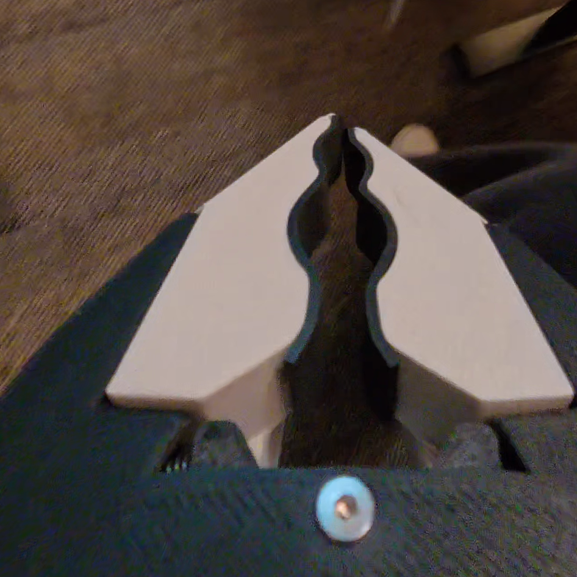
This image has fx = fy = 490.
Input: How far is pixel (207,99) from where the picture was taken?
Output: about 72.1 centimetres
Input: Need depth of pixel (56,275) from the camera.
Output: about 68.7 centimetres
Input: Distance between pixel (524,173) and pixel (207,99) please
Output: about 56.8 centimetres
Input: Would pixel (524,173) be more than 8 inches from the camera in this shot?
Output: yes
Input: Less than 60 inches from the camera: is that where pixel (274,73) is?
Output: yes
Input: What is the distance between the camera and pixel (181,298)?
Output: about 8.4 centimetres
